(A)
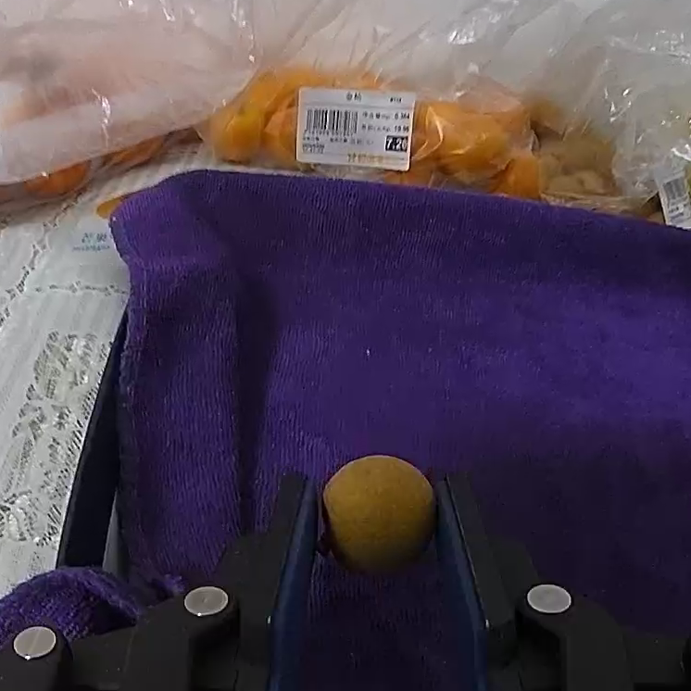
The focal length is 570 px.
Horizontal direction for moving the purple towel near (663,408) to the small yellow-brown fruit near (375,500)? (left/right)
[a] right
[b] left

[b]

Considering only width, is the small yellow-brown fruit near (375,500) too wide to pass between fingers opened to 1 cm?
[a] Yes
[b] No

[a]

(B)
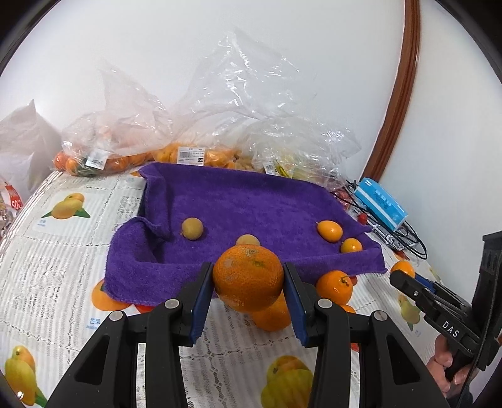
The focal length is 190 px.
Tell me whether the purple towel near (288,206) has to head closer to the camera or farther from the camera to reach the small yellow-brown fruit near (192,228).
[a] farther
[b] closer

[b]

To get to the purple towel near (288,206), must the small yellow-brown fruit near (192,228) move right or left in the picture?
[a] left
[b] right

[b]

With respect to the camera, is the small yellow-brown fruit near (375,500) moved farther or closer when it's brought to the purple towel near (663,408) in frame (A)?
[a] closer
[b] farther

[b]

